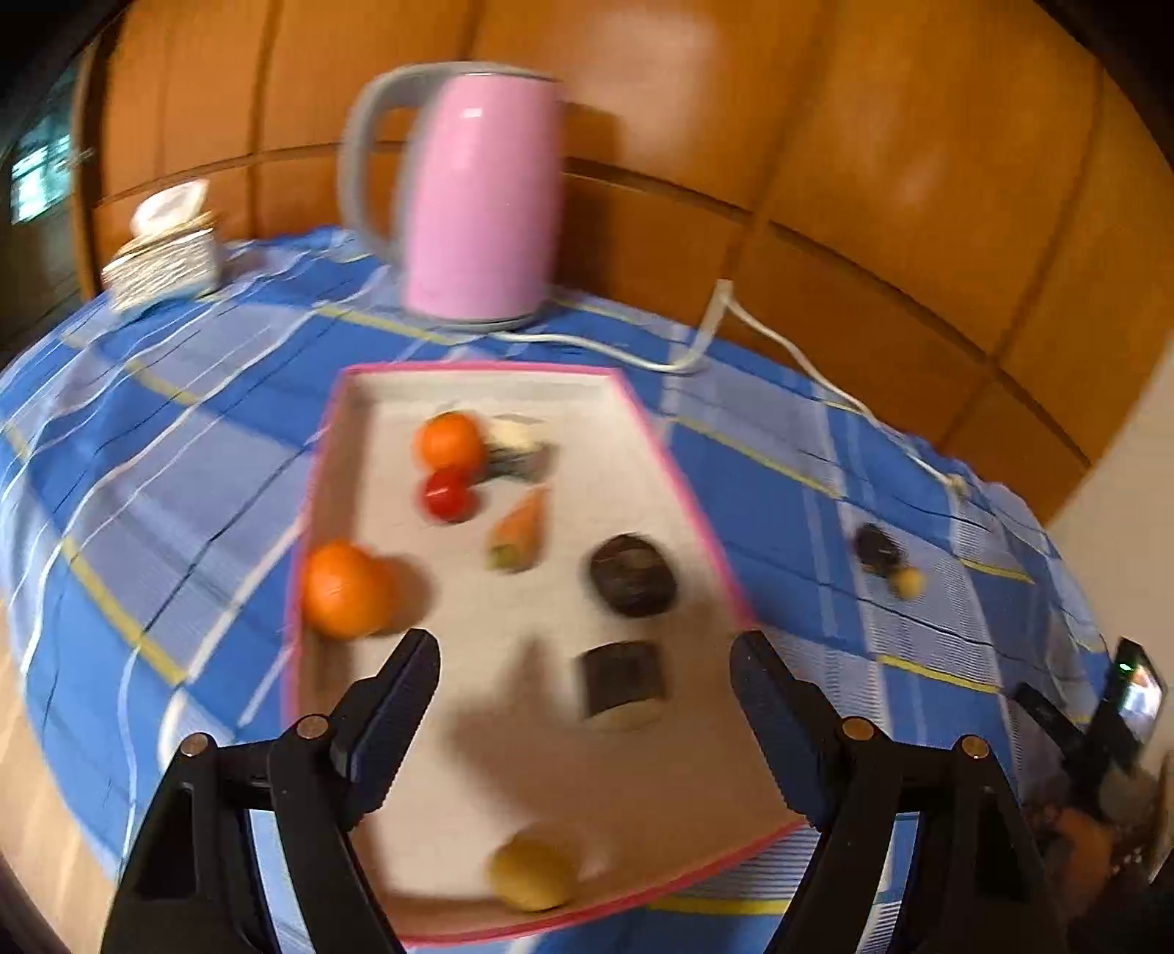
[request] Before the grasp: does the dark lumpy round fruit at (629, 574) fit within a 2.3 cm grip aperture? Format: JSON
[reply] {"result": false}
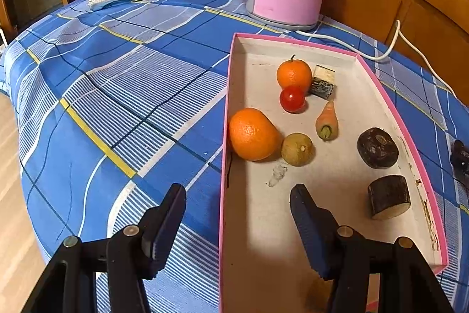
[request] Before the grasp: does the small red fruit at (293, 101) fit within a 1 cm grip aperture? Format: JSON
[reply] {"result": false}
